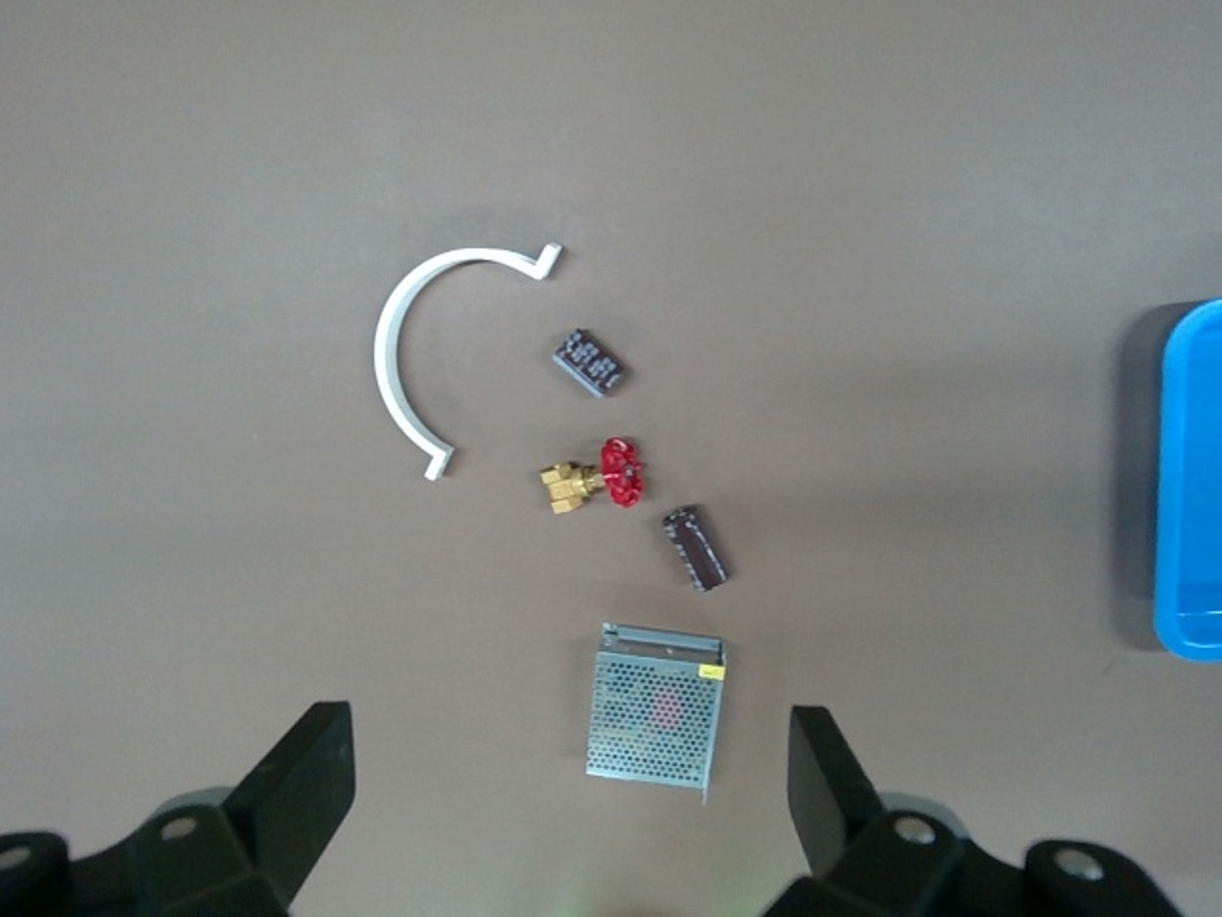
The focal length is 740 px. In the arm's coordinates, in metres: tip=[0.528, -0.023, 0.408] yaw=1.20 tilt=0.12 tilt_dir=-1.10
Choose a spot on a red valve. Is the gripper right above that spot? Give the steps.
Red valve: pixel (621, 467)
Going straight down, the gripper lands at: (646, 451)
Offset right in the image: about -0.017 m
Offset up in the image: about -0.006 m
Image right, in the arm's axes = (cos(yaw), sin(yaw)) = (cos(1.20), sin(1.20)) = (0.362, 0.932)
Image up, in the arm's axes = (-sin(yaw), cos(yaw)) = (-0.932, 0.362)
Move = offset right * image right + offset up * image up = -0.017 * (0.362, 0.932) + (-0.006) * (-0.932, 0.362) = (-0.001, -0.018) m
New position = tip + move = (0.528, -0.023) + (-0.001, -0.018) = (0.527, -0.041) m
Distance to move = sqrt((-0.001)^2 + (-0.018)^2) = 0.018 m
Lined up (within 0.02 m)? 0.018 < 0.02, so yes
